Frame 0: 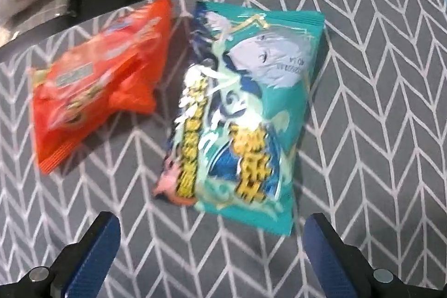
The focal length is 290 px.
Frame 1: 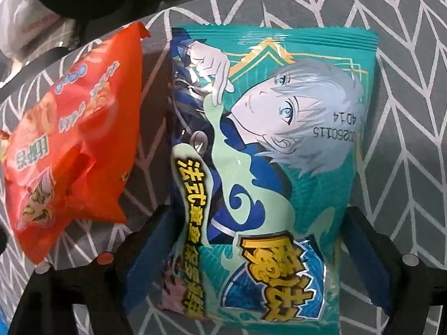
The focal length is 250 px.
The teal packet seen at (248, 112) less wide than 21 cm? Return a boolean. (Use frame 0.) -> True
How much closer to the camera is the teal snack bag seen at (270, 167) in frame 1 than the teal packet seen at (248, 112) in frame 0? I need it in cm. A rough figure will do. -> 9 cm
